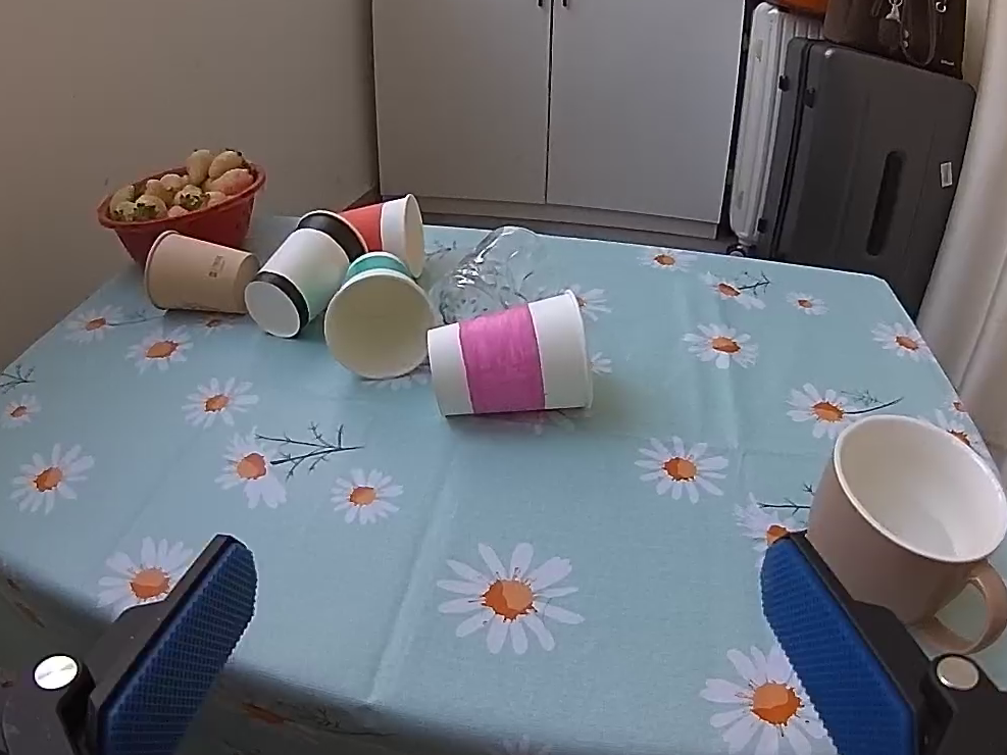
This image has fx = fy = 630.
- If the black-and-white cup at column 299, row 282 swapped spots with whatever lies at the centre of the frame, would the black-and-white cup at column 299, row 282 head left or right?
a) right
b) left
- a
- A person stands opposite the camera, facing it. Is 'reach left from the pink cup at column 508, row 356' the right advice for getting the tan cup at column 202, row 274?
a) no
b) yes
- a
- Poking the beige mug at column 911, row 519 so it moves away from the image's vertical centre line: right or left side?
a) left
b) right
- a
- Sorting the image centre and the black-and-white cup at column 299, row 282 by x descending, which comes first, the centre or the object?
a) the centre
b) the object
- a
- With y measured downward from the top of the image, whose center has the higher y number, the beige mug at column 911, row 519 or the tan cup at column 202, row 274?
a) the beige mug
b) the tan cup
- a
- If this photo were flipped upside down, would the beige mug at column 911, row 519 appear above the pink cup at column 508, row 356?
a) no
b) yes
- b
